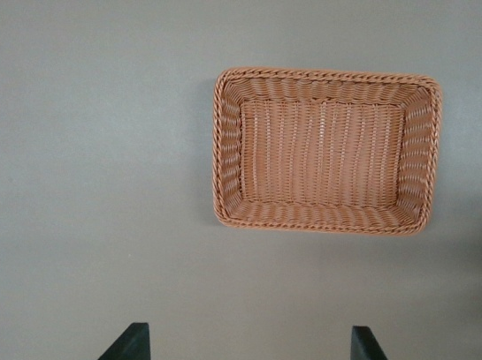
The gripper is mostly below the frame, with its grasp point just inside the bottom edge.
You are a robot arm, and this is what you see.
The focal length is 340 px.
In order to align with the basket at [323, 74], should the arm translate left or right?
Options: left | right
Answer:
right
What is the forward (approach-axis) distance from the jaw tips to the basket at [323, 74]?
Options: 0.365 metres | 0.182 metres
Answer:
0.365 metres
